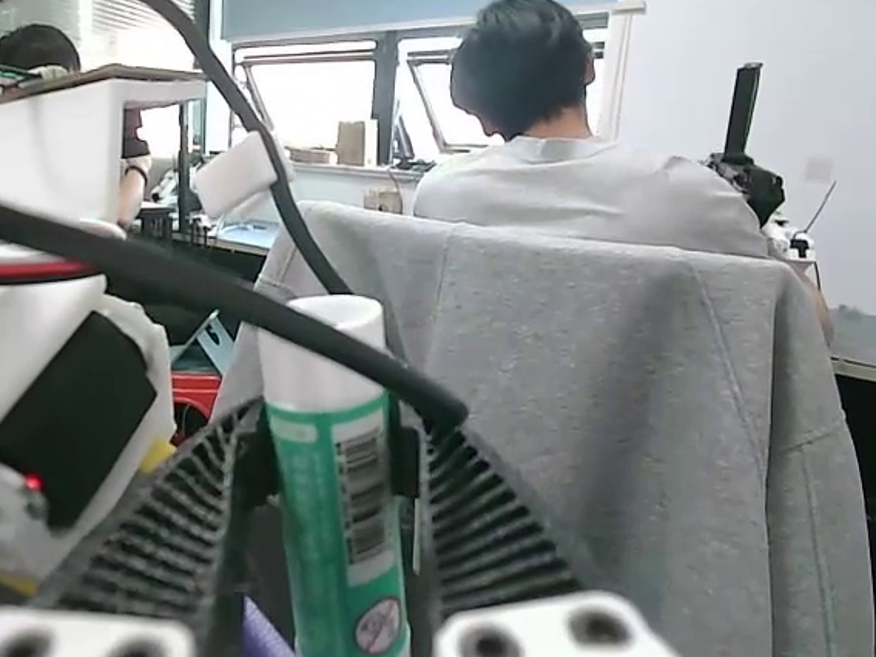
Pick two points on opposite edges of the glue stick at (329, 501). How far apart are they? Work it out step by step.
Real span ≈ 1.9 cm
Edge pixels: (281, 505), (391, 496)
Span in pixels = √((391 - 281)² + (505 - 496)²) = 110 px
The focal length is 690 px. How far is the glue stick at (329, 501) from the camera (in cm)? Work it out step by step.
Distance from the camera = focal length · real span / span in pixels = 690 · 1.9 / 110 = 11.9 cm
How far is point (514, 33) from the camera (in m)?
0.844
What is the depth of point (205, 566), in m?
0.088
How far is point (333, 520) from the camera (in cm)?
11.9
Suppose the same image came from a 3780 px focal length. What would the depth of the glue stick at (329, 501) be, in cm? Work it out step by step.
Distance from the camera = focal length · real span / span in pixels = 3780 · 1.9 / 110 = 65.3 cm
